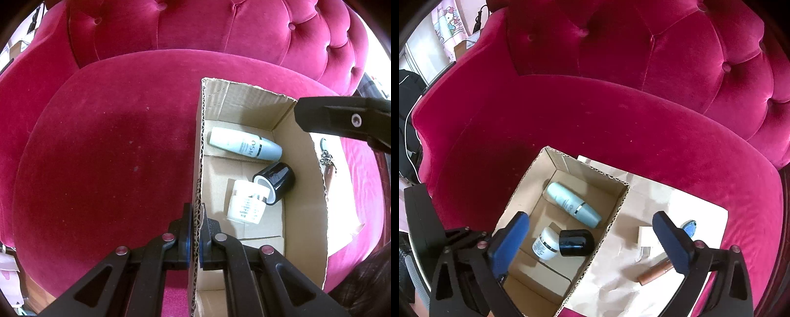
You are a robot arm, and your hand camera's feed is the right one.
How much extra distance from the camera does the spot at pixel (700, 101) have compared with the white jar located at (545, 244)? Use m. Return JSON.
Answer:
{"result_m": 0.105}
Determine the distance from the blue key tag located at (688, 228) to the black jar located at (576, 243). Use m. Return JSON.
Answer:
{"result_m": 0.170}
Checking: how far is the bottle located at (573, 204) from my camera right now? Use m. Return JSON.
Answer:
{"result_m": 0.190}
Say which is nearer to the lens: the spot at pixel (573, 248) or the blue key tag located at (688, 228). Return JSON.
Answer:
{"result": "spot at pixel (573, 248)"}
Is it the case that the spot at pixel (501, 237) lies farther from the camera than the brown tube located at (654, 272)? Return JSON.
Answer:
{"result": false}
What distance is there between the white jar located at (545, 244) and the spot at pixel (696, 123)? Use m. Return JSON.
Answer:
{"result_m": 0.361}
